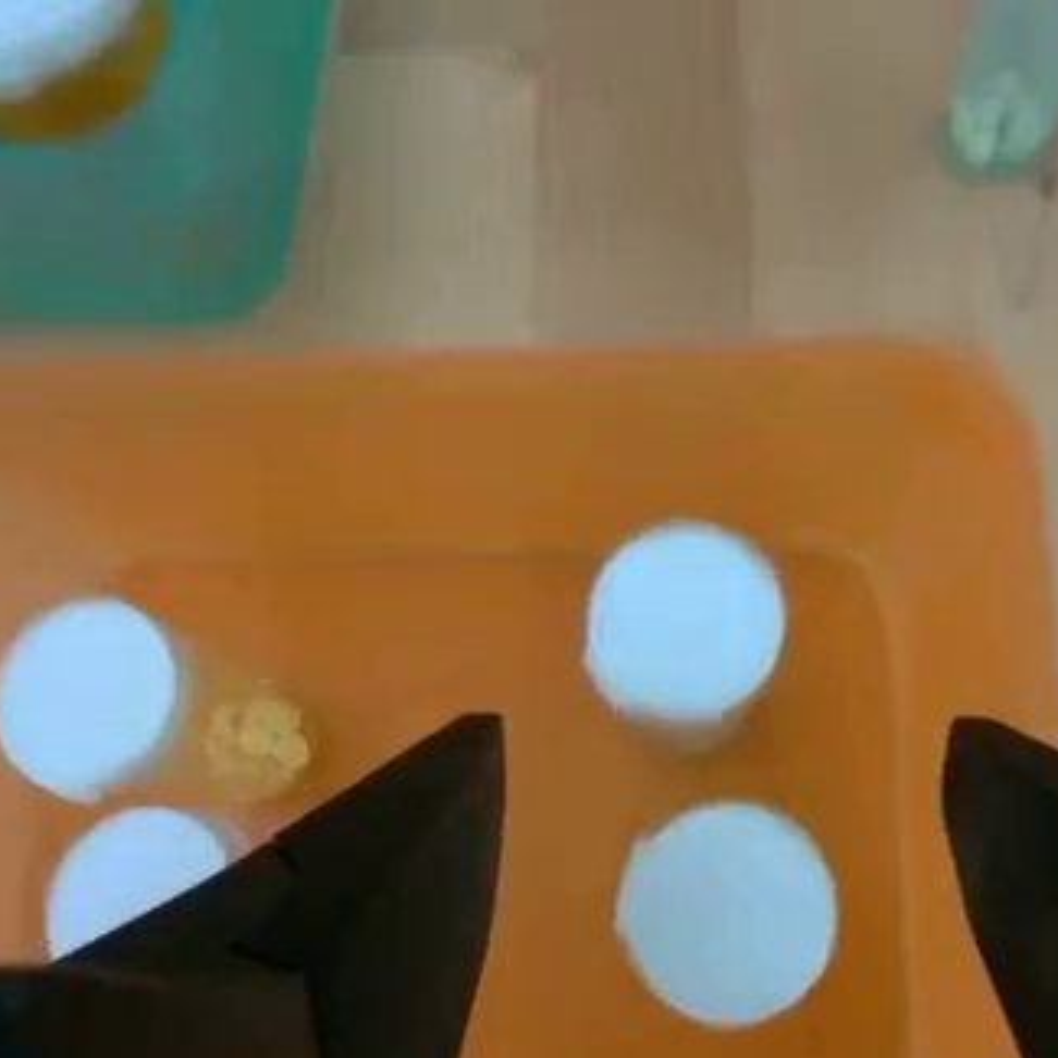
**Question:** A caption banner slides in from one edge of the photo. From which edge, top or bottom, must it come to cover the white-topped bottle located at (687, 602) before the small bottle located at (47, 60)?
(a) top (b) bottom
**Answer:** b

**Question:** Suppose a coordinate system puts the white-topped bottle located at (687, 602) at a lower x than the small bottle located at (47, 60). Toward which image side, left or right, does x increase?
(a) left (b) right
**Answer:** a

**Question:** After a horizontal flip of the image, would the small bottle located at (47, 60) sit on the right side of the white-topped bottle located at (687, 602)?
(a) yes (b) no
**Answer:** a

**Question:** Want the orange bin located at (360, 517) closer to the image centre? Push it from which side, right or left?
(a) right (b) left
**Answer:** b

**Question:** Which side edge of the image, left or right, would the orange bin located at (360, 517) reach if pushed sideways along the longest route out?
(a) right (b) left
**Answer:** a

